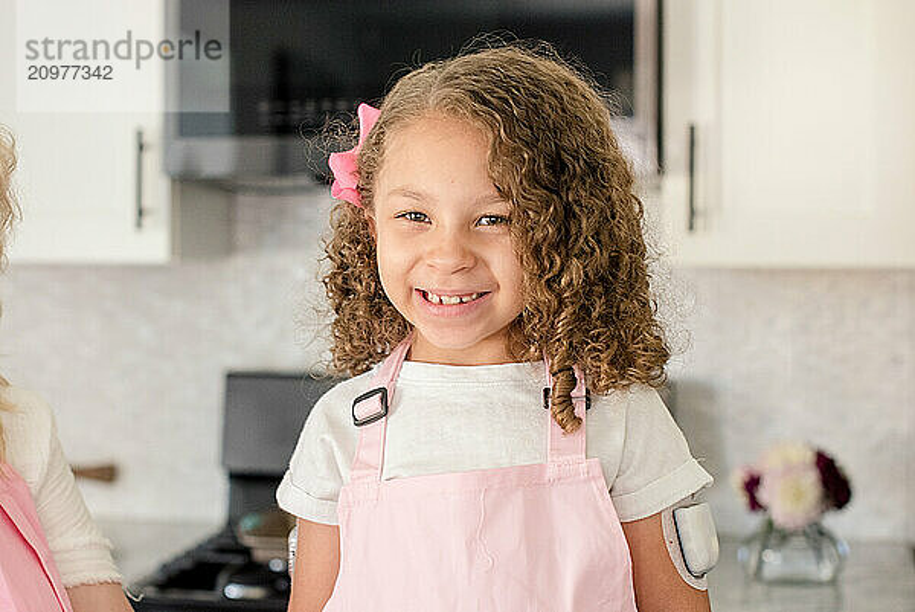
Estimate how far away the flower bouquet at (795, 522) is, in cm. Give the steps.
Edge pixels: (794, 442), (794, 582)
True span ≈ 21.5 cm
Apparent span = 582 - 442 = 140 px
Focal length ≈ 1180 px
Distance from the camera = focal length × true span / apparent span = 1180 × 21.5 / 140 = 181.2 cm
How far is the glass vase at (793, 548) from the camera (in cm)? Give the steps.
Edge pixels: (737, 549), (847, 556)
True span ≈ 16.9 cm
Apparent span = √((847 - 737)² + (556 - 549)²) = 110 px
Distance from the camera = focal length × true span / apparent span = 1180 × 16.9 / 110 = 181.3 cm
